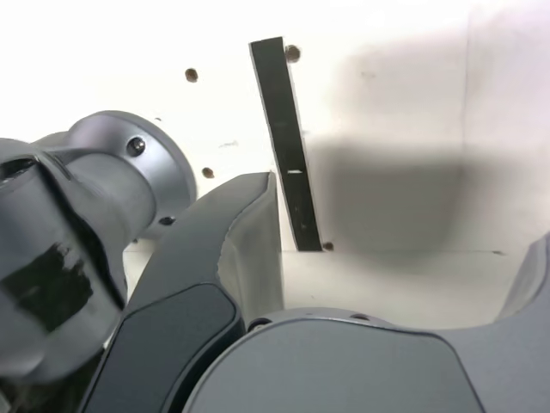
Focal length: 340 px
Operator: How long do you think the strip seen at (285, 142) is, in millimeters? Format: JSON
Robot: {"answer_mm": 148}
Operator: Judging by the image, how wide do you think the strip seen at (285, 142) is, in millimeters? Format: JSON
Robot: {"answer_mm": 20}
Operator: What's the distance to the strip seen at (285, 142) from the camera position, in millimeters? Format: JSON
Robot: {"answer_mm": 213}
